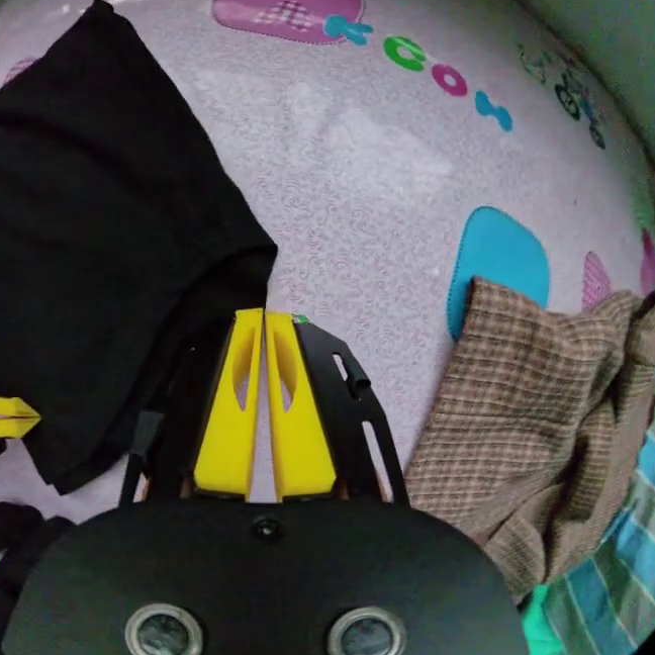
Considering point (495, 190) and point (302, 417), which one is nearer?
point (302, 417)

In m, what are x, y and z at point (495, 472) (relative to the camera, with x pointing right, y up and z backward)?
(0.164, -0.135, -0.230)

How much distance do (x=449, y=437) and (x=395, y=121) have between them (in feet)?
0.824

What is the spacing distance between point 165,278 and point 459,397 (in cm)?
23.0

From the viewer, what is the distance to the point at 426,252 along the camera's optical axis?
0.200 m

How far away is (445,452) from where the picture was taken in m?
0.227

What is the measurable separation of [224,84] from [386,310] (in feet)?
0.669

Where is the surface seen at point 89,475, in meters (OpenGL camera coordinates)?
(-0.186, -0.129, -0.159)

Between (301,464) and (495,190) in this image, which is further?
(495,190)

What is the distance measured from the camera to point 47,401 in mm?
143

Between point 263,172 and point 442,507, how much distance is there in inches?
12.39

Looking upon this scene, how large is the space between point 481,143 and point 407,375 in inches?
8.21

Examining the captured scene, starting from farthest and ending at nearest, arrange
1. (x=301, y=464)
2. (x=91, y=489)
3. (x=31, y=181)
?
(x=91, y=489) > (x=31, y=181) > (x=301, y=464)

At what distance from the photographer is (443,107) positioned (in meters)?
0.190

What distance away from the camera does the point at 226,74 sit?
0.148m

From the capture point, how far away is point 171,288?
15.6cm

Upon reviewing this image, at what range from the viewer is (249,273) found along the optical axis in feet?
0.548

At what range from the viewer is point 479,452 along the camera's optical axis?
23.1 cm

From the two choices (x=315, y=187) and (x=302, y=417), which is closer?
(x=302, y=417)

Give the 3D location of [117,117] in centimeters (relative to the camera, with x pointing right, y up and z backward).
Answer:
(-13.8, 14.7, -12.4)

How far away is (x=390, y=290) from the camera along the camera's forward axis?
0.198m

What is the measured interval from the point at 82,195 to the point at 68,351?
0.113 metres

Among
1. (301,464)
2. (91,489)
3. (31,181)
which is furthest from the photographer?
(91,489)
